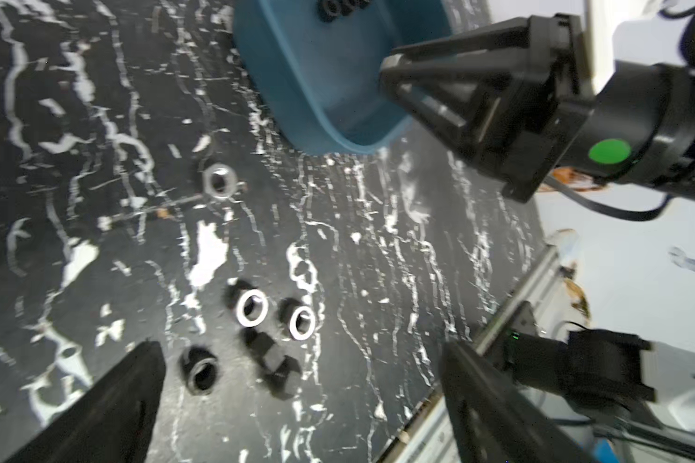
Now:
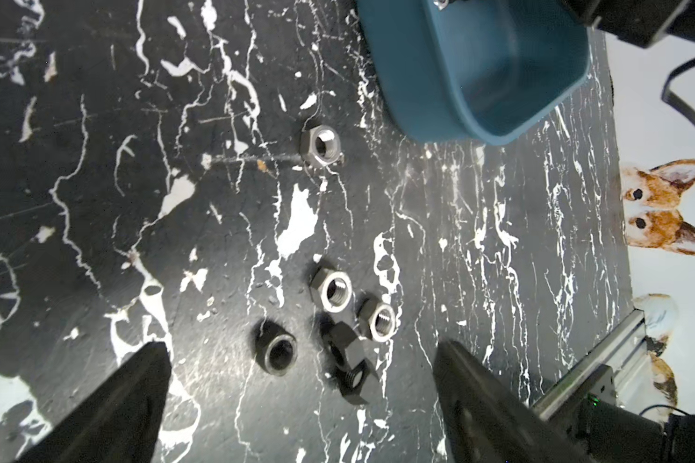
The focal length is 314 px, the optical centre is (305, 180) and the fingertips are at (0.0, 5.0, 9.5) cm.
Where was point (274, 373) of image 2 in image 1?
[202, 394]
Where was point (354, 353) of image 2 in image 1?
[274, 357]
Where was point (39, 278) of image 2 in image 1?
out of view
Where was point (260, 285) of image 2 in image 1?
[179, 319]
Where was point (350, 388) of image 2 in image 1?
[279, 386]
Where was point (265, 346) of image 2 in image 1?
[189, 373]
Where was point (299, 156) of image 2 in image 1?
[199, 195]
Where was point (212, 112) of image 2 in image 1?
[103, 177]
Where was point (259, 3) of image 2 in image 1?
[136, 65]
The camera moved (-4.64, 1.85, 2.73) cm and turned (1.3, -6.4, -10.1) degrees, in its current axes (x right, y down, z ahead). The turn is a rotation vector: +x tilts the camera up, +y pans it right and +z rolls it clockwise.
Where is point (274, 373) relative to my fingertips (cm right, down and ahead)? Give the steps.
Same point in image 1: (202, 394)
Lens distortion: small
With the camera's turn undone = (202, 394) rotated by (-1.3, 6.4, 10.1) degrees = (203, 379)
Disparity in x = 203 - 274 = -71 px
Pixels from centre = 203 - 305 = -102 px
Depth = (focal length * move right - pixels from centre * move ahead) / disparity = (314 * (-4.64) - (-102) * 2.73) / (-71) = (-1456.96 - (-278.46)) / (-71) = -1178.5 / (-71) = 16.6 cm
Right of the camera ≈ -1.6 cm
Down from the camera ≈ 9.6 cm
From the fingertips = (right, down, depth) - fingertips = (-1.6, 9.6, 16.6) - (0.0, 5.0, 9.5) = (-1.6, 4.6, 7.1) cm
Is that point where the fingertips would close? no
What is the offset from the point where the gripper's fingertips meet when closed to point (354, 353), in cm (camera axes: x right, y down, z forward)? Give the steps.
Same point in image 1: (274, 357)
Lens distortion: small
With the camera's turn undone = (274, 357) rotated by (-1.3, 6.4, 10.1) degrees = (278, 359)
Disparity in x = 278 - 354 = -76 px
Pixels from centre = 278 - 305 = -27 px
Depth = (focal length * move right - pixels from centre * move ahead) / disparity = (314 * (-4.64) - (-27) * 2.73) / (-76) = (-1456.96 - (-73.71)) / (-76) = -1383.25 / (-76) = 18.2 cm
Right of the camera ≈ 2.9 cm
Down from the camera ≈ 9.3 cm
From the fingertips = (right, down, depth) - fingertips = (2.9, 9.3, 18.2) - (0.0, 5.0, 9.5) = (2.9, 4.3, 8.7) cm
Is that point where the fingertips would close? no
